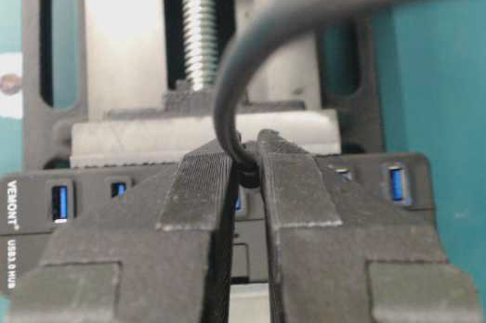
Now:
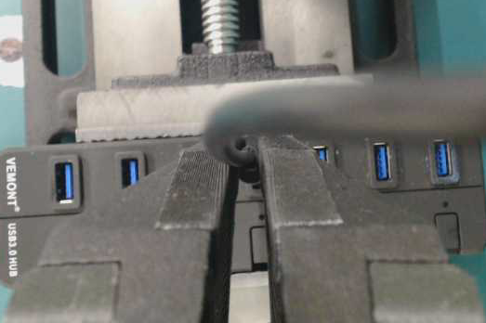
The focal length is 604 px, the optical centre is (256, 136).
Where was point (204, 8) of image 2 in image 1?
[187, 50]
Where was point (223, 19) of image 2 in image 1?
[204, 59]
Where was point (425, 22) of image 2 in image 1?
[386, 63]
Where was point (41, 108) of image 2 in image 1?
[37, 137]
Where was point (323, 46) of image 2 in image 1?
[293, 84]
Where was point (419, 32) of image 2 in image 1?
[381, 71]
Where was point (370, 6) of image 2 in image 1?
[337, 48]
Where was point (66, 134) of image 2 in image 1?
[59, 161]
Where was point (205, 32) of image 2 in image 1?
[188, 71]
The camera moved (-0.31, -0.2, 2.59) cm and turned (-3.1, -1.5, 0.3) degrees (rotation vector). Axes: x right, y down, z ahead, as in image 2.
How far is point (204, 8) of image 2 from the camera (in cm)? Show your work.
In image 1: (187, 50)
Lens distortion: small
With the camera's turn undone = (187, 50) rotated by (3.1, 1.5, -0.3) degrees = (202, 17)
Parallax in y = 17 - 8 = 9 px, too small to triangulate
Depth by eye ~ 21.6 cm
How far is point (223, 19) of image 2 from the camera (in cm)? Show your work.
In image 1: (204, 59)
Lens distortion: small
With the camera's turn undone = (204, 59) rotated by (3.1, 1.5, -0.3) degrees = (219, 26)
Parallax in y = 26 - 19 = 7 px, too small to triangulate
Depth by eye ~ 21.4 cm
